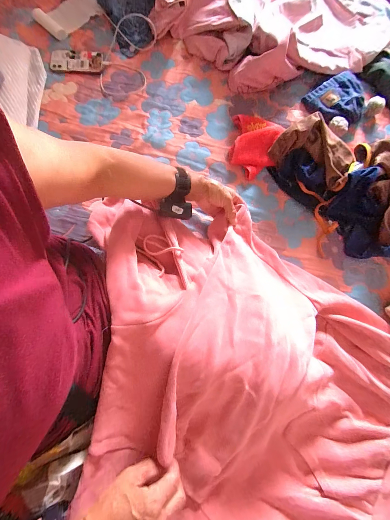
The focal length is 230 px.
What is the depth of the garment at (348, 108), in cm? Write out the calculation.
Endpoints: (325, 79), (373, 118)
True size ≈ 17.1 cm
Size in pixels = sqrt((373 - 325)^2 + (118 - 79)^2) = 62 px
Distance from the camera = focal length * true size / size in pixels = 230 * 17.1 / 62 = 63.4 cm
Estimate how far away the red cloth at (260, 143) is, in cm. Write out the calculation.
Endpoints: (268, 121), (248, 180)
True size ≈ 16.0 cm
Size in pixels = sqrt((268 - 248)^2 + (180 - 121)^2) = 62 px
Distance from the camera = focal length * true size / size in pixels = 230 * 16.0 / 62 = 59.4 cm
